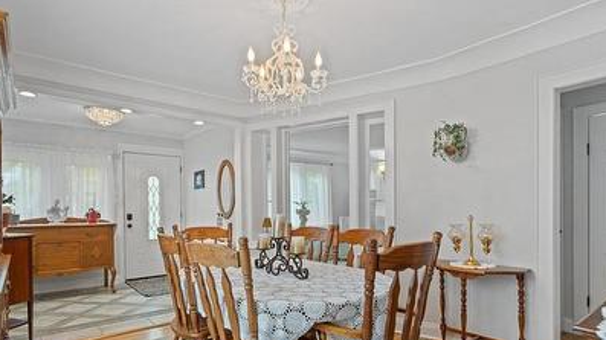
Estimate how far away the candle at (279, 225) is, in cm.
229.7
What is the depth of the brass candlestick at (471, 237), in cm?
284.6
